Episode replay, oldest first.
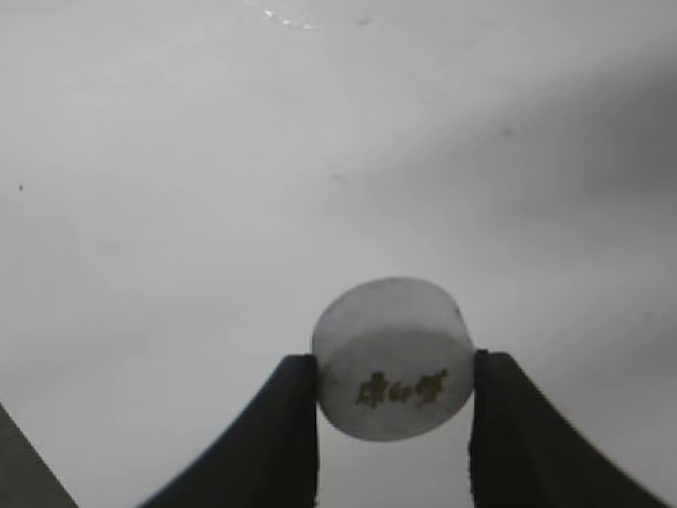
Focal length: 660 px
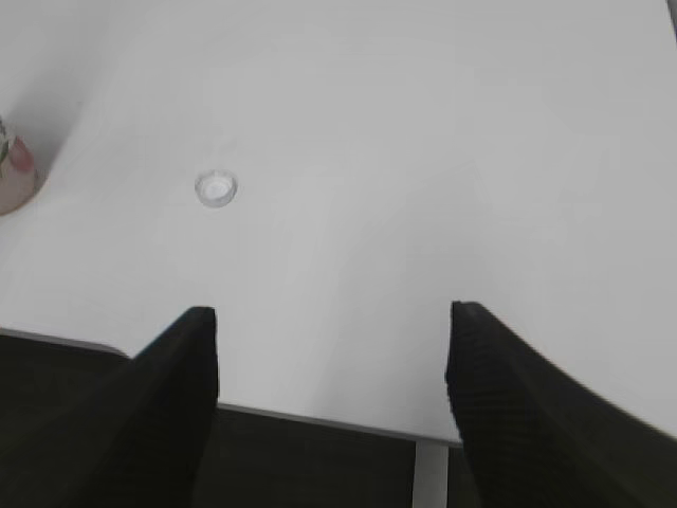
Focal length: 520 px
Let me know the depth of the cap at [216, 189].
39.9 cm.

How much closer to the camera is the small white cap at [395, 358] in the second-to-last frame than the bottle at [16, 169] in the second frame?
25.7 cm.

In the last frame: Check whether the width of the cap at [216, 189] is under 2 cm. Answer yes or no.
No.

